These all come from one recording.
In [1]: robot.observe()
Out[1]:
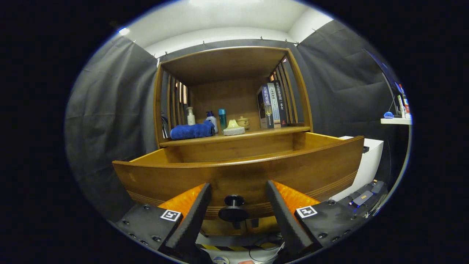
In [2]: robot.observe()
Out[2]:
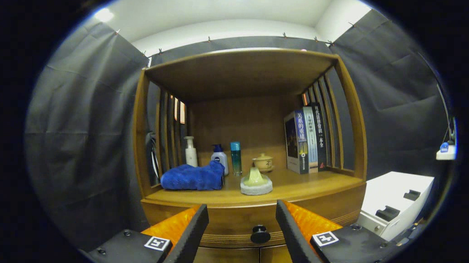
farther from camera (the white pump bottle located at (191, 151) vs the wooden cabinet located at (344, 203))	The white pump bottle
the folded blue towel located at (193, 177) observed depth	345 mm
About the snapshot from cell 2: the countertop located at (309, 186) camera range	307 mm
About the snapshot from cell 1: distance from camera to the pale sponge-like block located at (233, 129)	395 mm
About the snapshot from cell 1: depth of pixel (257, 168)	153 mm
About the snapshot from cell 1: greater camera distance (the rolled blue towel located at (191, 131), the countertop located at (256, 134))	The rolled blue towel
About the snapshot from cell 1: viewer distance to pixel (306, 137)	352 mm
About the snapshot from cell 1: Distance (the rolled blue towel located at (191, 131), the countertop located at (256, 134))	238 mm
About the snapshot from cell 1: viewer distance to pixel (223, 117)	636 mm
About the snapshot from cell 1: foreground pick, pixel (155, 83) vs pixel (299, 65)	Pixel (155, 83)
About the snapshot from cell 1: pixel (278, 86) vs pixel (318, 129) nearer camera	Pixel (278, 86)
